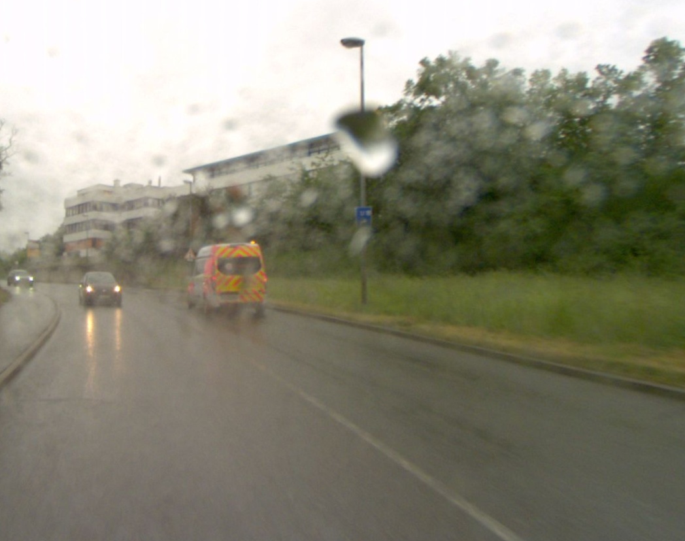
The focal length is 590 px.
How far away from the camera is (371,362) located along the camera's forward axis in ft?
34.4

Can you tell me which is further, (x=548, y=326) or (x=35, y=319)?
(x=35, y=319)

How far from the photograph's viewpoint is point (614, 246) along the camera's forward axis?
25.3 m

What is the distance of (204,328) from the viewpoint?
1564 cm

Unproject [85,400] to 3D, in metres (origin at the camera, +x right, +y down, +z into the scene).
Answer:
(-3.25, 1.68, 7.00)

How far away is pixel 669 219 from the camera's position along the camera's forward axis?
25.2m

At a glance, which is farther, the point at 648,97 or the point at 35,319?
the point at 648,97

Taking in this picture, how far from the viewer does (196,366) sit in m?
9.94

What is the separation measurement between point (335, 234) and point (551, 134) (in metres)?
13.8

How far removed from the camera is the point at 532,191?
27.4m

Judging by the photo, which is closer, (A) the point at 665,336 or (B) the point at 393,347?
(A) the point at 665,336

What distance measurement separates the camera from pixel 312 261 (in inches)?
1578

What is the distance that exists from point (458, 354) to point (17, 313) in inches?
552

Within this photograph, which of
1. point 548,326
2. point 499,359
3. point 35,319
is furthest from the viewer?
point 35,319

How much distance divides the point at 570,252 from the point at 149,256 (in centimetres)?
4050

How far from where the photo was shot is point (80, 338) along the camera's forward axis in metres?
12.7

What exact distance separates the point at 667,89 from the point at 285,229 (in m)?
22.4

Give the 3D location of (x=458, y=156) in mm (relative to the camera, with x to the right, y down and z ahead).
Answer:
(4627, -5180, 30251)

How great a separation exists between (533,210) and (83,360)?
779 inches

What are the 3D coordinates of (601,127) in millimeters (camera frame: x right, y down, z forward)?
(10836, -6535, 32551)

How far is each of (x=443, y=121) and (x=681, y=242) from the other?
357 inches

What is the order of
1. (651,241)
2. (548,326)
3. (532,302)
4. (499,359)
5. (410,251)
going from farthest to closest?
(410,251)
(651,241)
(532,302)
(548,326)
(499,359)

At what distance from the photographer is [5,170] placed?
43158 mm
